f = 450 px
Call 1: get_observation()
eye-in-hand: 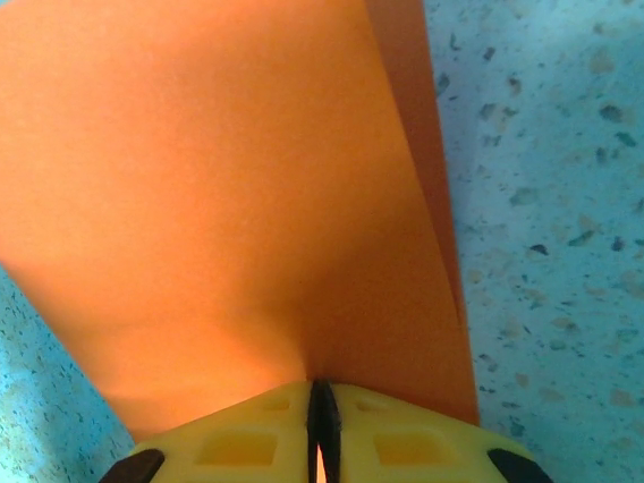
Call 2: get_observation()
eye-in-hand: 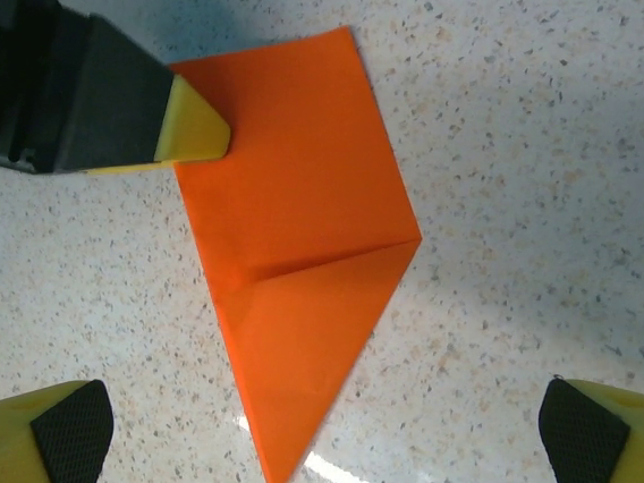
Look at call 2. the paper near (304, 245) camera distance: 20.2 cm
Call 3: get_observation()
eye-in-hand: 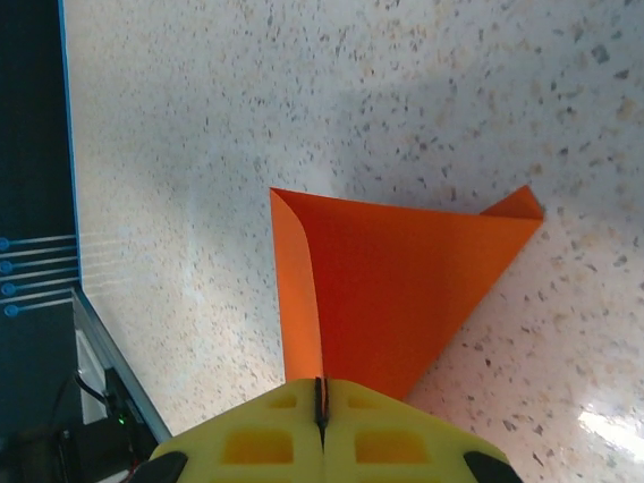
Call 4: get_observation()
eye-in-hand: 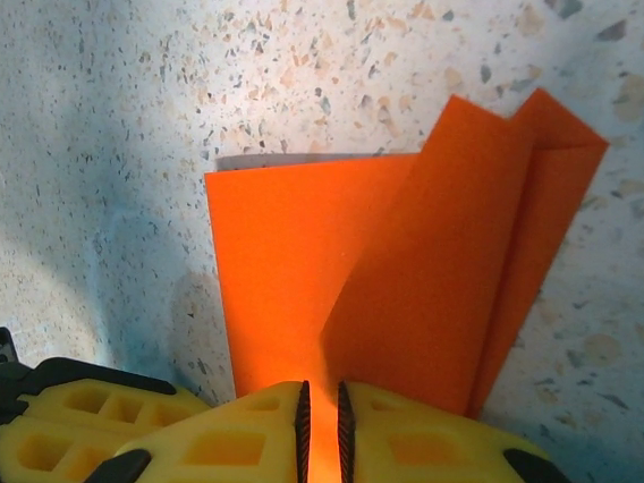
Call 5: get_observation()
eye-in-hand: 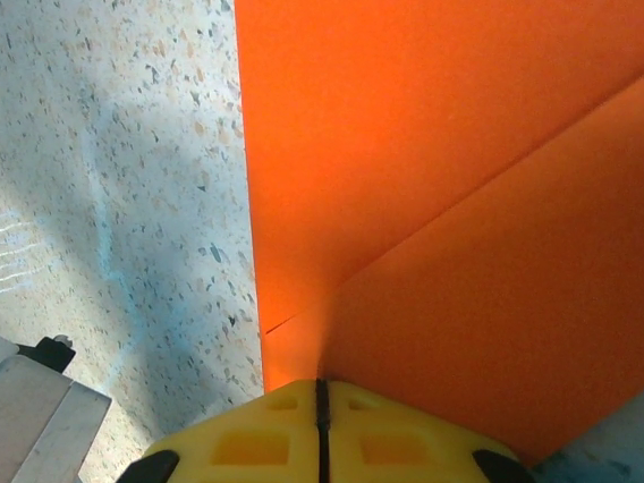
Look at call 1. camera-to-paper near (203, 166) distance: 8.5 cm
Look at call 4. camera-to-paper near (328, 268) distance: 9.3 cm
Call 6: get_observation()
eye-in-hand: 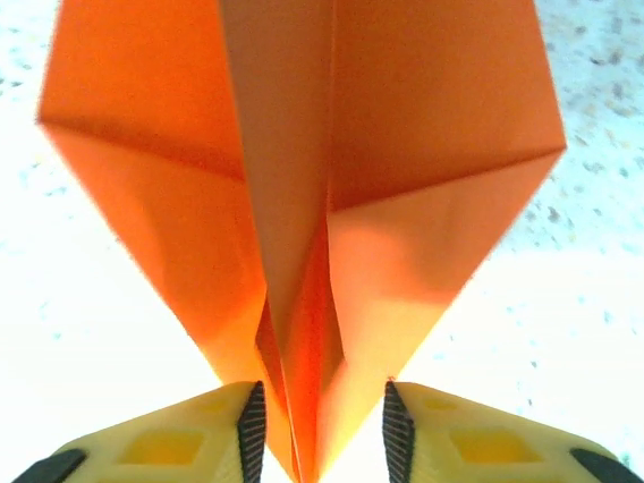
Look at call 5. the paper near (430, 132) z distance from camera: 6.0 cm
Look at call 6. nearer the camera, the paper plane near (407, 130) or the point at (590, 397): The paper plane near (407, 130)
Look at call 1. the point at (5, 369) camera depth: 16.9 cm
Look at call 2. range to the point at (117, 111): 16.4 cm
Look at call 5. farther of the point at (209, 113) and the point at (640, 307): The point at (209, 113)
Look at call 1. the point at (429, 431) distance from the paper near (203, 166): 6.1 cm
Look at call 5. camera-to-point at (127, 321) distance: 16.4 cm
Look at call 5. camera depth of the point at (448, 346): 6.8 cm
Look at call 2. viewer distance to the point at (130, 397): 24.9 cm
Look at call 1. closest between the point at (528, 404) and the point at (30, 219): The point at (528, 404)
